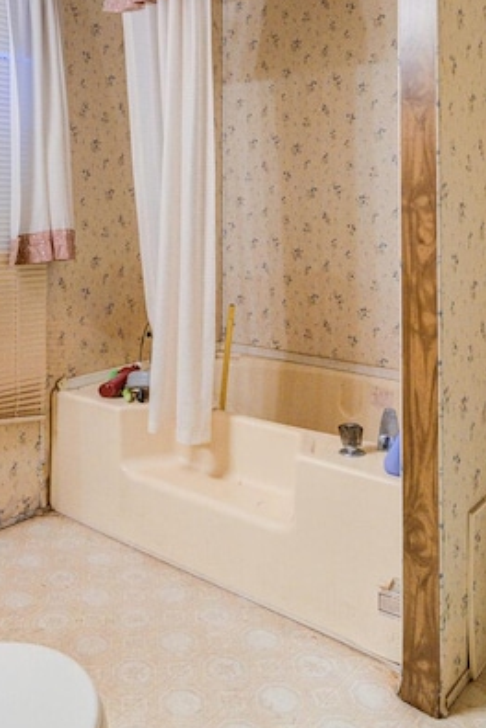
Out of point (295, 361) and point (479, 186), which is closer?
point (479, 186)

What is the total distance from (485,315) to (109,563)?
58.3 inches

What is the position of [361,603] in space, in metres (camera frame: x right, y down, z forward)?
(0.30, 0.59, 2.08)

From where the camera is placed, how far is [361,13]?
2.70 metres

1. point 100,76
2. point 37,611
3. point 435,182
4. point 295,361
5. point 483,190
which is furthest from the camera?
point 295,361

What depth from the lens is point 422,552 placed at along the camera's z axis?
1.78m

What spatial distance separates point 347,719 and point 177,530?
0.79 m

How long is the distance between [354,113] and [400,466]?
1621 millimetres

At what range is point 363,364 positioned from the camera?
304 cm

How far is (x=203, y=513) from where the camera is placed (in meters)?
2.37

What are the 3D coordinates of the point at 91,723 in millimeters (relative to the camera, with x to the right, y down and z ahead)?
(-222, 475, 1076)

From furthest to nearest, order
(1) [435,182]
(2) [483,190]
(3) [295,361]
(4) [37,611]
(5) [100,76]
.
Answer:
(3) [295,361]
(5) [100,76]
(4) [37,611]
(2) [483,190]
(1) [435,182]

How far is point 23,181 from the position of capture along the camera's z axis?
2.39 meters

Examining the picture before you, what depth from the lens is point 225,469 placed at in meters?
2.62

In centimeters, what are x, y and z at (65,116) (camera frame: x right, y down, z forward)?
(-69, -96, 240)

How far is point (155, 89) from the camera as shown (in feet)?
7.72

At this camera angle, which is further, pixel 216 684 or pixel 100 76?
pixel 100 76

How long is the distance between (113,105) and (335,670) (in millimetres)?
2197

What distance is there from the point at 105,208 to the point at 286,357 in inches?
43.1

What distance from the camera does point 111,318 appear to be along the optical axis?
3.00 metres

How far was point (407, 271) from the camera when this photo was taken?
64.5 inches

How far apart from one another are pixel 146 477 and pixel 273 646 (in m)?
0.70

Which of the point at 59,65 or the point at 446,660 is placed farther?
the point at 59,65
